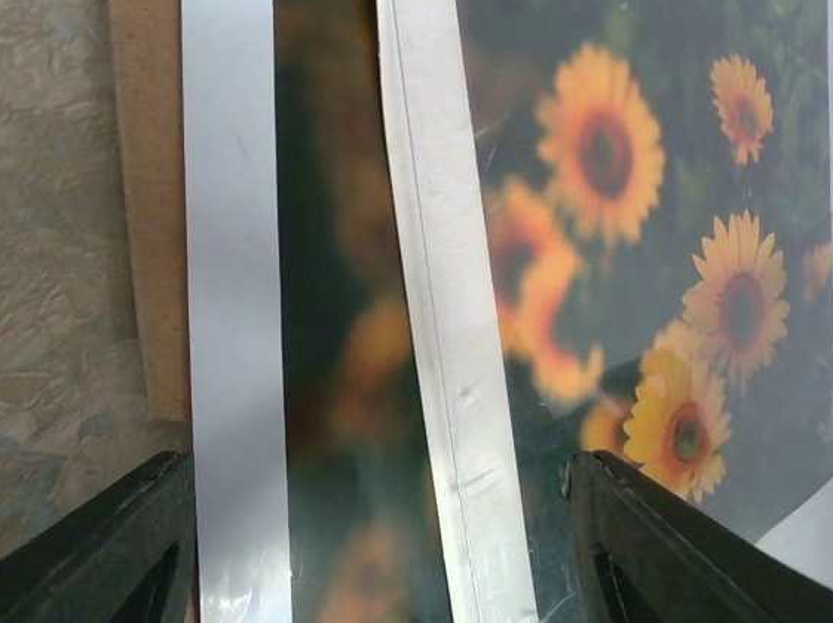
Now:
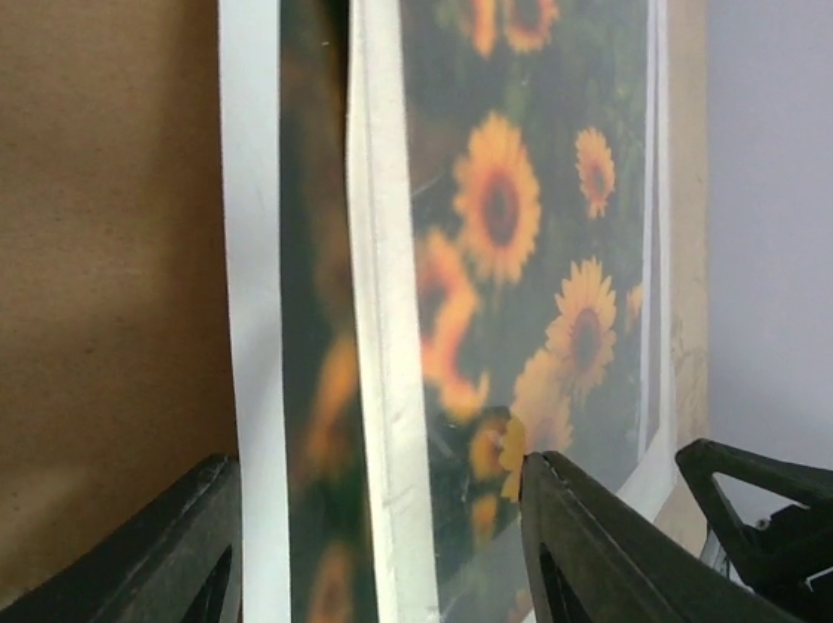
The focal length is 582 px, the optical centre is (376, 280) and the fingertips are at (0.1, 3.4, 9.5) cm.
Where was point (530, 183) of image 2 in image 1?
[647, 124]
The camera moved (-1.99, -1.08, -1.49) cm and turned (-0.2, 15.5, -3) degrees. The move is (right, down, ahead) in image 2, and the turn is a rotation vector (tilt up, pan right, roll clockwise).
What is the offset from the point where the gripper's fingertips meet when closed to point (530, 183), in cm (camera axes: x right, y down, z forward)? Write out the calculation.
In image 1: (647, 124)
Lens distortion: small
Without the rotation = (647, 124) rotated by (0.2, -15.5, 3) degrees = (480, 144)
Parallax in x = 480 - 530 = -50 px
Pixels from centre = 480 - 376 = 104 px
Depth = (focal length × move right - pixels from centre × move ahead) / parallax = (582 × (-1.99) - 104 × (-1.49)) / (-50) = (-1158.18 - (-154.96)) / (-50) = -1003.22 / (-50) = 20.1 cm
Right of the camera = (x - centre x) × depth / focal length = (530 - 376) × 20.1 / 582 = 5.3 cm
Down from the camera = (y - centre y) × depth / focal length = (183 - 280) × 20.1 / 582 = -3.4 cm
Offset = (right, down, depth) - fingertips = (5.3, -3.4, 20.1) - (0.1, 3.4, 9.5) = (5.2, -6.8, 10.6) cm
Between the fingers? no
